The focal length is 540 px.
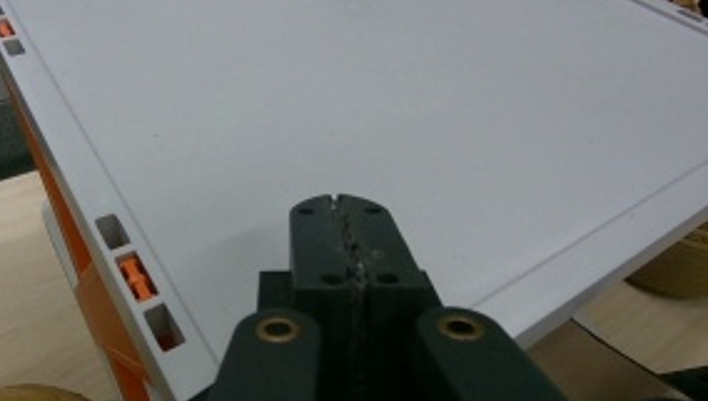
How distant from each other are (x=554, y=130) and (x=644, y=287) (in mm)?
250

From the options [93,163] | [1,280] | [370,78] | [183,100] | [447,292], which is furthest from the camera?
[1,280]

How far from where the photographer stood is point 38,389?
0.201 meters

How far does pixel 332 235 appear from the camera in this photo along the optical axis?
0.295 feet

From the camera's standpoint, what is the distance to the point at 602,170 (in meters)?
0.155

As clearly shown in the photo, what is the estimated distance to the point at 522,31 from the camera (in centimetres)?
21.1

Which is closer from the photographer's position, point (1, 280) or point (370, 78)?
point (370, 78)

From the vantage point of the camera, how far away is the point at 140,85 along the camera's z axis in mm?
151

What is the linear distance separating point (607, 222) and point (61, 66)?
6.08 inches

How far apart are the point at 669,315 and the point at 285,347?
0.358 meters

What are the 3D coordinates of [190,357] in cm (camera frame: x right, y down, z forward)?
(-2.5, 2.4, 8.0)

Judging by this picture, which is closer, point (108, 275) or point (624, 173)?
point (108, 275)

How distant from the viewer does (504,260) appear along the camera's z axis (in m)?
0.117

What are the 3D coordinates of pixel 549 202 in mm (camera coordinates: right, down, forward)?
(49, 1, 143)

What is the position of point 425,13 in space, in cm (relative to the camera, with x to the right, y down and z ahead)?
(2.6, -7.1, 21.1)

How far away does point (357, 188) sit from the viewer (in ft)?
0.412

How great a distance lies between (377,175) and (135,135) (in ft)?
0.205

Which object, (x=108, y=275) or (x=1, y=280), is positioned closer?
(x=108, y=275)

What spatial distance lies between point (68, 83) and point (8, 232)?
218 mm

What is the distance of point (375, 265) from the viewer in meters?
0.081

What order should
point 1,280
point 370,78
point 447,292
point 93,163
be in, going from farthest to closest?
point 1,280 > point 370,78 > point 93,163 > point 447,292

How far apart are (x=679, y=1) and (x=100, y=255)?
1.139 ft

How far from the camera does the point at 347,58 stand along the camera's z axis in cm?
17.9
